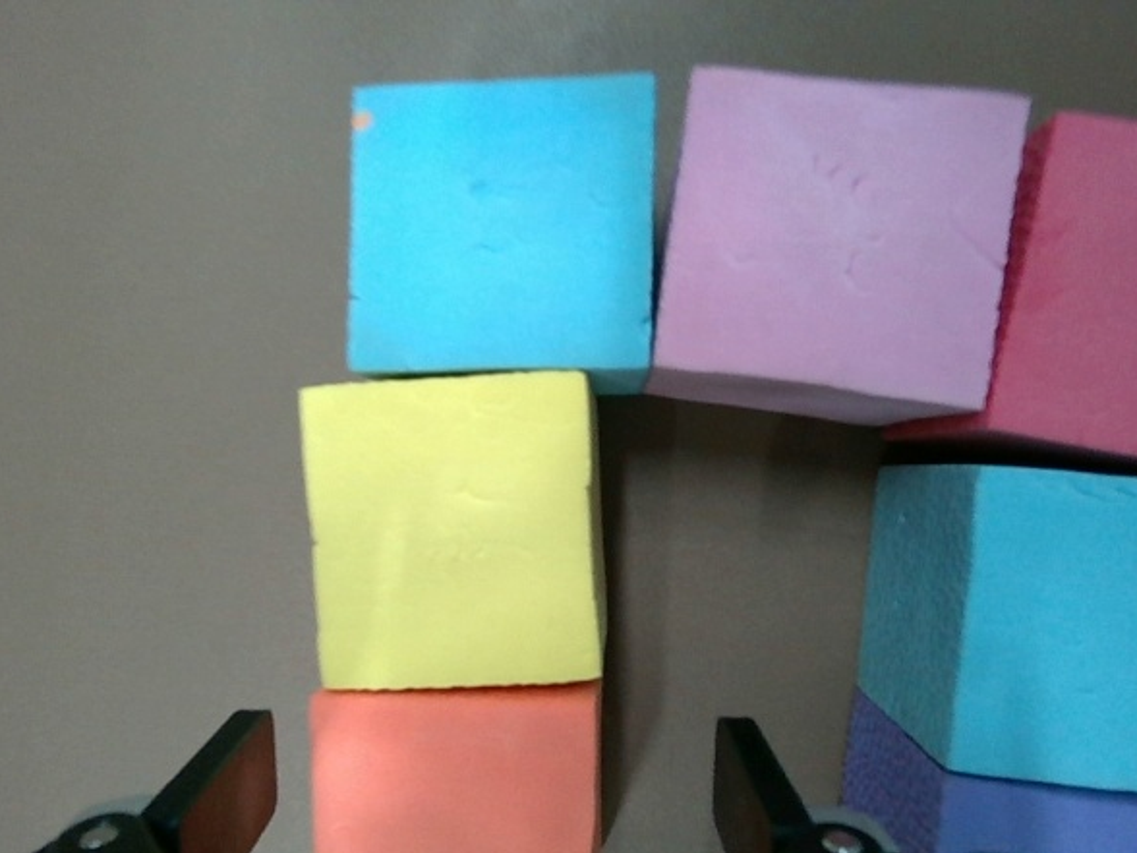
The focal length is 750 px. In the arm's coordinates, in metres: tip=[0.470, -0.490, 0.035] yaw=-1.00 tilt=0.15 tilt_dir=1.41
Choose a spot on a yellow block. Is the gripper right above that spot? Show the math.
Yellow block: pixel (451, 532)
Spot straight below the gripper: (496, 756)
Error right in the picture ≈ -0.006 m
Error up in the picture ≈ 0.050 m
Picture right, in the arm's axes = (cos(yaw), sin(yaw)) = (cos(-1.00), sin(-1.00)) = (0.540, -0.841)
Picture up, in the arm's axes = (-sin(yaw), cos(yaw)) = (0.841, 0.540)
Move = error right × picture right + error up × picture up = -0.006 × (0.540, -0.841) + 0.050 × (0.841, 0.540) = (0.039, 0.032) m
New position = tip + move = (0.470, -0.490) + (0.039, 0.032) = (0.509, -0.458) m
Length of the move = √(0.039² + 0.032²) = 0.050 m
Lined up (within 0.02 m)? 0.050 ≥ 0.02, so no
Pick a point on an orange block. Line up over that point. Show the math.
Orange block: pixel (459, 811)
Spot straight below the gripper: (496, 756)
Error right in the picture ≈ -0.005 m
Error up in the picture ≈ -0.006 m
Picture right, in the arm's axes = (cos(yaw), sin(yaw)) = (cos(-1.00), sin(-1.00)) = (0.540, -0.841)
Picture up, in the arm's axes = (-sin(yaw), cos(yaw)) = (0.841, 0.540)
Move = error right × picture right + error up × picture up = -0.005 × (0.540, -0.841) + (-0.006) × (0.841, 0.540) = (-0.008, 0.001) m
New position = tip + move = (0.470, -0.490) + (-0.008, 0.001) = (0.462, -0.489) m
Length of the move = √((-0.008)² + 0.001²) = 0.008 m
Lined up already (within 0.02 m)? 0.008 < 0.02, so yes
